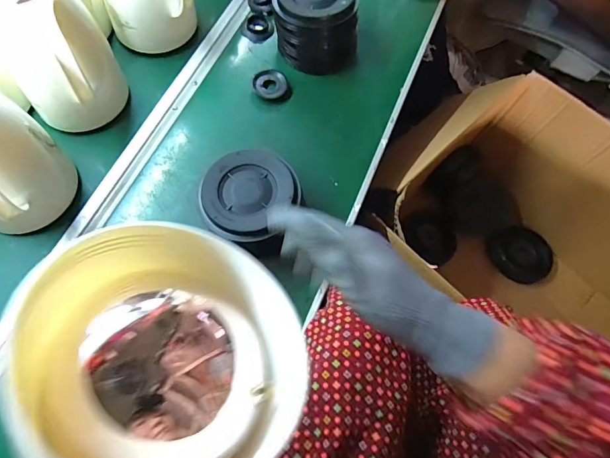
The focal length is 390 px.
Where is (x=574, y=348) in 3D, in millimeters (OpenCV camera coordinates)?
(177, 80, 279)

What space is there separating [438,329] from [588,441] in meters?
0.10

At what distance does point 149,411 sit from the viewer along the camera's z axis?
0.714 ft

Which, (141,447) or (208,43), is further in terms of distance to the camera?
(208,43)

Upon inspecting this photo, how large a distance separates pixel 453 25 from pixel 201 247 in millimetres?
1363

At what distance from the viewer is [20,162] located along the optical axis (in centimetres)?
45.2

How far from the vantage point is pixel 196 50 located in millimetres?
696

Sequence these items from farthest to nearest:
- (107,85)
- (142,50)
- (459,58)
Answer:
(459,58) → (142,50) → (107,85)

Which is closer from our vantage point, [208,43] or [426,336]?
[426,336]

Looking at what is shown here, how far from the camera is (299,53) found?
2.277ft

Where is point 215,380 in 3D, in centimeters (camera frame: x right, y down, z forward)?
(-5.7, 9.4, 23.9)

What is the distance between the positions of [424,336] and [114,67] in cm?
59.3

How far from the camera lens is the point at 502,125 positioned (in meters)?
0.92

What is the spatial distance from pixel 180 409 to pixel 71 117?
0.52 m

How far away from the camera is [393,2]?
0.86 m

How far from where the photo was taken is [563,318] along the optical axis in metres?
1.03

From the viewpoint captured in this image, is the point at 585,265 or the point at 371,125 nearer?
the point at 371,125

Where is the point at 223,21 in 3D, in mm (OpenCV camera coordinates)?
(-154, -386, 716)

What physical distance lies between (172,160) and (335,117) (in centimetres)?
28.6

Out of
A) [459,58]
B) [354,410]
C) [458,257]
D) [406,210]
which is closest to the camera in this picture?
[354,410]

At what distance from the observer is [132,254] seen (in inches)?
8.98

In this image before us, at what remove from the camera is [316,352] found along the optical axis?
0.45m

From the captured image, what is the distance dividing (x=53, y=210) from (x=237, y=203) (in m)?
0.27
